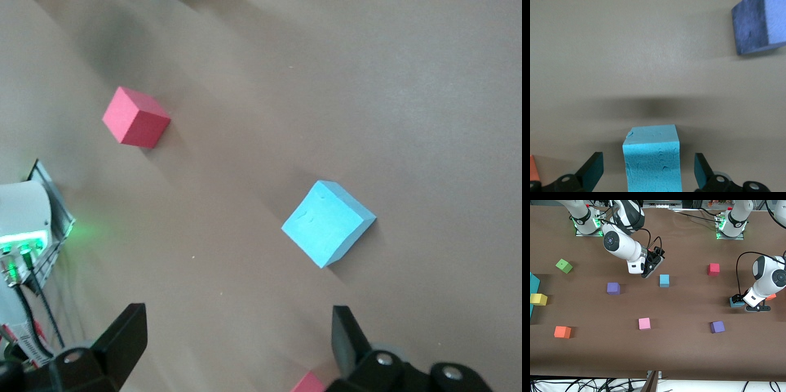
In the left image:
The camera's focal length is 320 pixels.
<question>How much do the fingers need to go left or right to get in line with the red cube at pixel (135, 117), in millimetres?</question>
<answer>165 mm to the left.</answer>
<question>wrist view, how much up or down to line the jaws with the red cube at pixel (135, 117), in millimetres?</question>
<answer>138 mm up.</answer>
